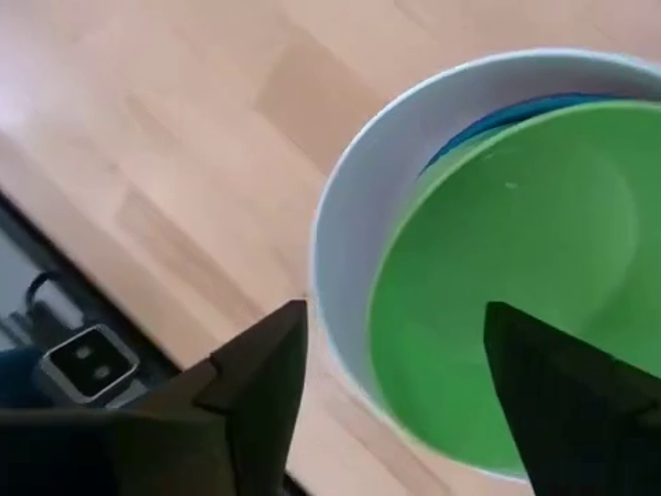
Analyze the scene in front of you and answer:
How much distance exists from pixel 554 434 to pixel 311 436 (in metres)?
0.253

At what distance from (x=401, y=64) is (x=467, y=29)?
3.2cm

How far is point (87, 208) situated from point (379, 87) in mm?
222

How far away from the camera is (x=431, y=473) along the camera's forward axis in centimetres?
27.4

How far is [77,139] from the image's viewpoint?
0.976ft

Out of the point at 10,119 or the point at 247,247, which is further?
the point at 10,119

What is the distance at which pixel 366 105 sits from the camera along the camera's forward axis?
0.214m

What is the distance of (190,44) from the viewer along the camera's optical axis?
0.242 meters

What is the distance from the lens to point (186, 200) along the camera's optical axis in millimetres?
278

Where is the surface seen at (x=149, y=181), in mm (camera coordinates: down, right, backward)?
(-42, -112, -285)

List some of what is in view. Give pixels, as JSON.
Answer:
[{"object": "green bowl", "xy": [583, 262]}, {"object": "blue bowl", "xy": [499, 121]}, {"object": "white bowl", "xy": [333, 234]}]

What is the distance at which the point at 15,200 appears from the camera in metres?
0.343

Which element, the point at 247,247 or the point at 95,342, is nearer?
the point at 247,247

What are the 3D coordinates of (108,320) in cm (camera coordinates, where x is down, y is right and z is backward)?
(5.2, -16.0, -33.3)

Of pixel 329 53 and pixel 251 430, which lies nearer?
pixel 251 430

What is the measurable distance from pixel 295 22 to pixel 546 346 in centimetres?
19.4

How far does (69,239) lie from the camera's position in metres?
0.334

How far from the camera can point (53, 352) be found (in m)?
0.302
